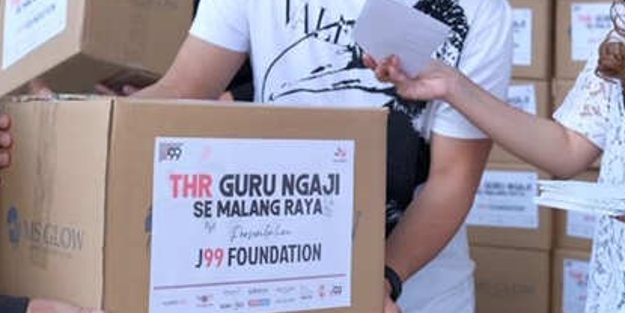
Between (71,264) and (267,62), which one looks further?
(267,62)

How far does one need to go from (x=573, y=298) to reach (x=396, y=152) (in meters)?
2.93

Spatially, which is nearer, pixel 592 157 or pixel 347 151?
pixel 347 151

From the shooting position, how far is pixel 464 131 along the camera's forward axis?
1675 mm

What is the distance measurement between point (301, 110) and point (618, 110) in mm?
546

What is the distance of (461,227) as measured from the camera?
172 cm

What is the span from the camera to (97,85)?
238 cm

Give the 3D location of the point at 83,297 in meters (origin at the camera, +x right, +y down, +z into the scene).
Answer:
(-0.25, 0.15, 1.24)

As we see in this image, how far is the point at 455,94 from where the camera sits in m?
1.62

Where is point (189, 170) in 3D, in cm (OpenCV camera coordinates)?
(-14, 2, 126)

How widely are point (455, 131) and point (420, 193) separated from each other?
103mm

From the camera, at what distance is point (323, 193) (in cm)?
137

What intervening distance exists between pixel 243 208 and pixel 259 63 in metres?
0.47

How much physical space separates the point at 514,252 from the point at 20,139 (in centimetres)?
324

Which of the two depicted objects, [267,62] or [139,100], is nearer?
[139,100]

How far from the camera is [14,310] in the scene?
4.23 feet

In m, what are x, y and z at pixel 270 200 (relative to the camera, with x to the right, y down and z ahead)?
(-0.05, 0.05, 1.32)

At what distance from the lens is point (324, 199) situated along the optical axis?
4.51ft

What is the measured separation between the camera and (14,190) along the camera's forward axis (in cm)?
143

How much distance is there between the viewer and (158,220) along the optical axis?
124 cm

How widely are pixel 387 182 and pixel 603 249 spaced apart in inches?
13.2
